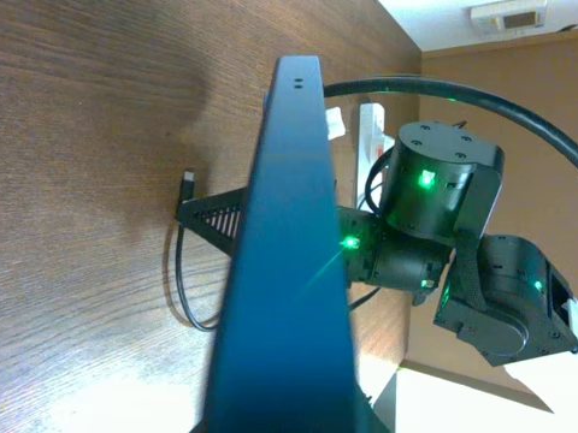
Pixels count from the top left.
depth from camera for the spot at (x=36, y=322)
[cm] 23.9
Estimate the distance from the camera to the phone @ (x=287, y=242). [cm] 6.5
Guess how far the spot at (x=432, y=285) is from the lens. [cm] 27.7
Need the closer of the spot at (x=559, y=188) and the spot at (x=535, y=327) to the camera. spot at (x=535, y=327)
